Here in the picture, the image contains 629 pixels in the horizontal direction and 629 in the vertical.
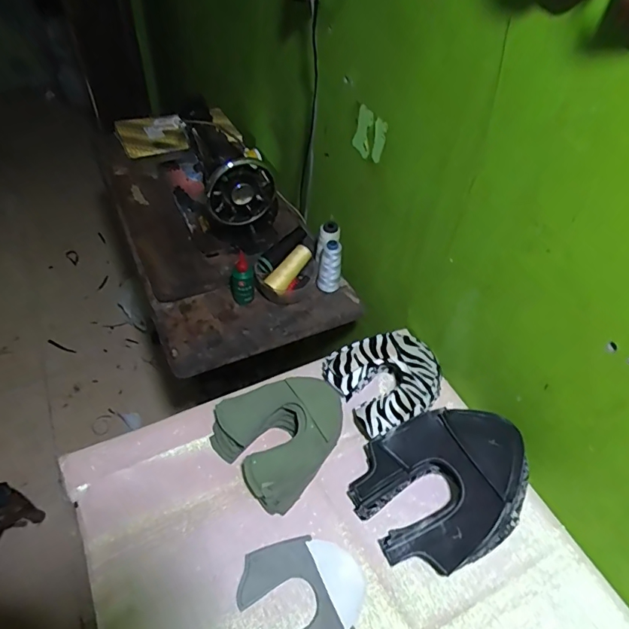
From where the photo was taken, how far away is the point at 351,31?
2.684 feet

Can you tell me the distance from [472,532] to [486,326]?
0.293 m

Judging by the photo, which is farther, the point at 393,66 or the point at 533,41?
the point at 393,66

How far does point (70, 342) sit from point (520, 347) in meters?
1.746

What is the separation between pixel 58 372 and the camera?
175.0 cm

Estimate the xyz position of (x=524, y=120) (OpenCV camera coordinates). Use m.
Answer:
(0.246, -0.228, 0.551)

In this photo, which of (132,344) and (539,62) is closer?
(539,62)

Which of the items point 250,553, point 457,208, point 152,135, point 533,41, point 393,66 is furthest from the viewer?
point 152,135

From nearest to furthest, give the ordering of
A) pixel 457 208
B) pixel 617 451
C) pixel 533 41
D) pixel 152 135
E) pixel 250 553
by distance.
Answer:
pixel 533 41 < pixel 617 451 < pixel 250 553 < pixel 457 208 < pixel 152 135

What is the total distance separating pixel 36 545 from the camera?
1.348 meters

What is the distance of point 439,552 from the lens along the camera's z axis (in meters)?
0.615

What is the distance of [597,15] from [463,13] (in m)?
0.193

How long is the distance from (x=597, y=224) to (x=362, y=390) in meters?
0.438

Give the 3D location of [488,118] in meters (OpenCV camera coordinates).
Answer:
(0.221, -0.249, 0.594)

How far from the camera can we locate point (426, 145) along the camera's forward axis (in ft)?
2.426

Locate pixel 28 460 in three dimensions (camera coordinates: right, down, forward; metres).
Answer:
(-0.943, 0.481, 1.547)

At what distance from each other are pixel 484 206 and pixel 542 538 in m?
0.472

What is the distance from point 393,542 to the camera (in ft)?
2.079

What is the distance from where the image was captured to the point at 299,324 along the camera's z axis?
907mm

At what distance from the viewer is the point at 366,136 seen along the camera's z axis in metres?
0.852

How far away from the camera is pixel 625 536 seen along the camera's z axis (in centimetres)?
59.7

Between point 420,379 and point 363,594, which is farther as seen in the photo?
point 420,379

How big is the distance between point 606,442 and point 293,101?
98.6 cm
